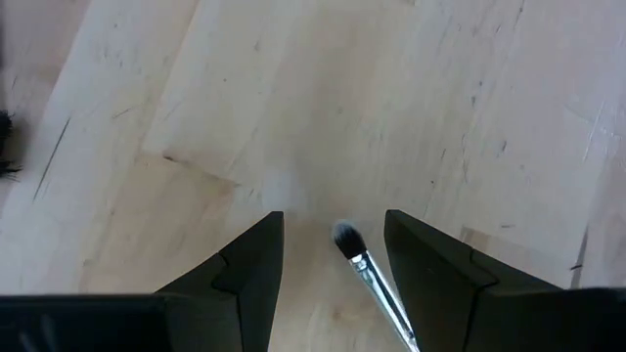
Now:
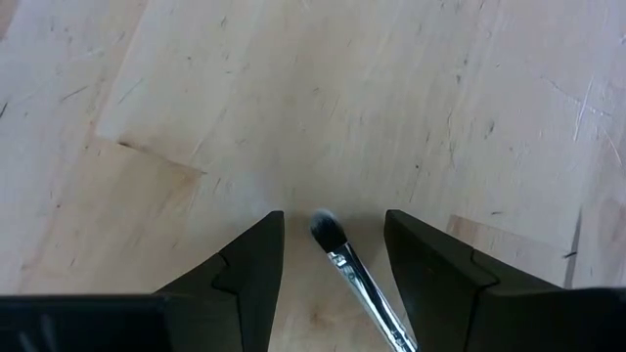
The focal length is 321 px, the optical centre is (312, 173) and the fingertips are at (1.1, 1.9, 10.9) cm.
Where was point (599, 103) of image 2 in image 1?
[609, 124]
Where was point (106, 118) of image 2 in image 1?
[152, 135]
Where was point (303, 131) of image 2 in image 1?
[327, 147]
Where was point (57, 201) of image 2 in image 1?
[111, 209]
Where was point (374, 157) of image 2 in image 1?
[392, 172]
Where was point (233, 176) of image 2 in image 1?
[264, 187]
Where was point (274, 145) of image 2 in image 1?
[301, 159]
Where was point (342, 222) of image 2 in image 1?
[361, 232]
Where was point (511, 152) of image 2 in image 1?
[522, 170]
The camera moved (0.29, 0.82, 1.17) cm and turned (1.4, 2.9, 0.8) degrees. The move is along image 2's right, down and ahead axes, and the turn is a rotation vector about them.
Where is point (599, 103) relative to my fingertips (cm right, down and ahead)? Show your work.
Match in image 1: (609, 124)
Lens distortion: small
Without the rotation = (609, 124) rotated by (-1.4, -2.9, -0.8) degrees = (579, 130)
Disparity in y = 130 - 103 = 27 px
Pixels from centre = 130 - 173 = -43 px
Depth = (focal length × move down - pixels from centre × move ahead) / disparity = (321 × 0.82 - (-43) × 1.17) / 27 = (263.22 - (-50.31)) / 27 = 313.53 / 27 = 11.6 cm
Right of the camera = (x - centre x) × depth / focal length = (599 - 312) × 11.6 / 321 = 10.4 cm
Down from the camera = (y - centre y) × depth / focal length = (103 - 173) × 11.6 / 321 = -2.5 cm
Offset = (right, down, depth) - fingertips = (10.4, -2.5, 11.6) - (1.1, 1.9, 10.9) = (9.3, -4.4, 0.7) cm
Is that point where the fingertips would close? no
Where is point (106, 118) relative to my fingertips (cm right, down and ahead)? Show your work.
Match in image 1: (152, 135)
Lens distortion: small
Without the rotation = (152, 135) rotated by (-1.4, -2.9, -0.8) degrees = (131, 144)
Disparity in y = 144 - 118 = 26 px
Pixels from centre = 144 - 173 = -29 px
Depth = (focal length × move down - pixels from centre × move ahead) / disparity = (321 × 0.82 - (-29) × 1.17) / 26 = (263.22 - (-33.93)) / 26 = 297.15 / 26 = 11.4 cm
Right of the camera = (x - centre x) × depth / focal length = (106 - 312) × 11.4 / 321 = -7.3 cm
Down from the camera = (y - centre y) × depth / focal length = (118 - 173) × 11.4 / 321 = -2.0 cm
Offset = (right, down, depth) - fingertips = (-7.3, -2.0, 11.4) - (1.1, 1.9, 10.9) = (-8.4, -3.9, 0.5) cm
Is that point where the fingertips would close? no
